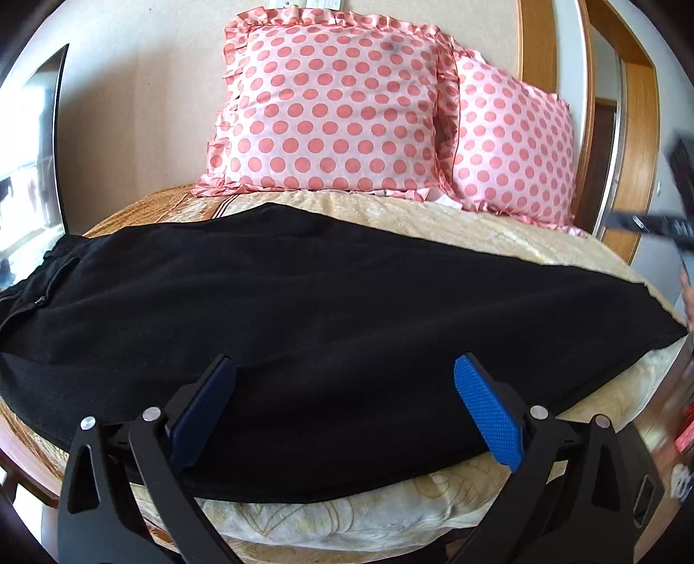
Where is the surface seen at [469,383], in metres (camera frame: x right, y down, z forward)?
(0.049, 0.040, 0.094)

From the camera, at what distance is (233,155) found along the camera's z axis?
1.371 feet

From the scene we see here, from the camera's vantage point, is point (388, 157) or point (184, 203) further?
point (388, 157)

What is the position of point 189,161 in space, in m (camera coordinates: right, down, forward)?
(-0.375, -0.292, 0.509)

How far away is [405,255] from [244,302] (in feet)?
0.439

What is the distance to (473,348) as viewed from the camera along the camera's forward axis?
13.4cm

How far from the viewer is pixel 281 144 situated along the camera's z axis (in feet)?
1.333

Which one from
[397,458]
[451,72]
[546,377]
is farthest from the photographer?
[451,72]

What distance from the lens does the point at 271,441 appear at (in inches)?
3.44

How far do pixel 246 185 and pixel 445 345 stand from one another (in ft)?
1.460

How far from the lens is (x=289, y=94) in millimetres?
384

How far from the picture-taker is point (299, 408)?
9.9cm

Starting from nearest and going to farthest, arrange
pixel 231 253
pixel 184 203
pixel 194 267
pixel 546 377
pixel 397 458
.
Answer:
pixel 397 458
pixel 546 377
pixel 194 267
pixel 231 253
pixel 184 203

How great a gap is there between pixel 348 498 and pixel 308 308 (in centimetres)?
10.6

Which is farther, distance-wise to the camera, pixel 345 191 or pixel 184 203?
pixel 345 191

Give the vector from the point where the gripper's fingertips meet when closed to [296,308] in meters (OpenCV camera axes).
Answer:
(-0.029, -0.020, 0.025)

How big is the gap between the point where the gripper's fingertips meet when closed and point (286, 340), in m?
0.032

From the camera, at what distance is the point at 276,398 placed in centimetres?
10.1

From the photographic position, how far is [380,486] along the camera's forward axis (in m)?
0.079

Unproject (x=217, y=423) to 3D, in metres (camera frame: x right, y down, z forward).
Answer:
(-0.053, 0.057, 0.089)

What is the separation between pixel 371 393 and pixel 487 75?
2.121 ft

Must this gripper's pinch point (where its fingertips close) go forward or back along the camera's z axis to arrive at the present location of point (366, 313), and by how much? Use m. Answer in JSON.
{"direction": "forward", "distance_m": 0.028}

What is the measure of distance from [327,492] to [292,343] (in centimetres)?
7.7

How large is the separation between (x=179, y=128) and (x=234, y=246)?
0.524 meters

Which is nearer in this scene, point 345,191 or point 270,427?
point 270,427

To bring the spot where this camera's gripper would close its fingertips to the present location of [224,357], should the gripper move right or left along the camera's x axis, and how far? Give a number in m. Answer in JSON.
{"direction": "left", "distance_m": 0.051}

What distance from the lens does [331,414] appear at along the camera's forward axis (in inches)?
3.94
